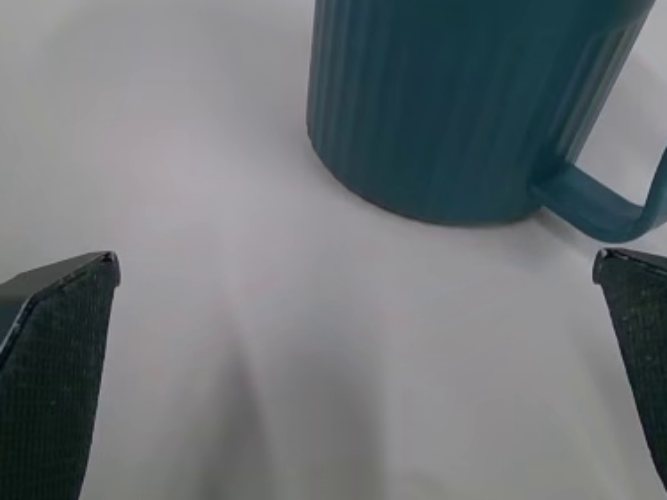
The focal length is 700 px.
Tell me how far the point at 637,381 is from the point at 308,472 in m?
0.058

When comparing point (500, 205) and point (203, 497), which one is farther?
point (500, 205)

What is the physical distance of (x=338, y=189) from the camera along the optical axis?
0.582 ft

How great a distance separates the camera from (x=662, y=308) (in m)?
0.087

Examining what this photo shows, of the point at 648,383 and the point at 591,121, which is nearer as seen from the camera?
the point at 648,383

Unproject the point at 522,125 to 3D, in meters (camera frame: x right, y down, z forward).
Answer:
(0.040, -0.027, 0.153)

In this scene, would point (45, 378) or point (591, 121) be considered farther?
point (591, 121)

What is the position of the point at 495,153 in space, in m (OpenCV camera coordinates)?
(0.036, -0.021, 0.159)

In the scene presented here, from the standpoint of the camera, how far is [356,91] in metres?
0.162

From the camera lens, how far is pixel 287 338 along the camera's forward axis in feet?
0.470

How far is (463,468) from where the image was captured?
0.128 metres

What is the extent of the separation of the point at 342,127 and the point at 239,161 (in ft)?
0.094

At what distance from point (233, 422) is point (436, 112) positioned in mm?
77

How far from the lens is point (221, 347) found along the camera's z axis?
0.139m

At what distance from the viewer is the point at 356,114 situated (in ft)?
0.545

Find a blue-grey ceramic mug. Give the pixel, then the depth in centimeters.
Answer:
(486, 11), 13.2 centimeters

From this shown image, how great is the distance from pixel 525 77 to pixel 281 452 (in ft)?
0.286

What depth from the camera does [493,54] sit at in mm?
139
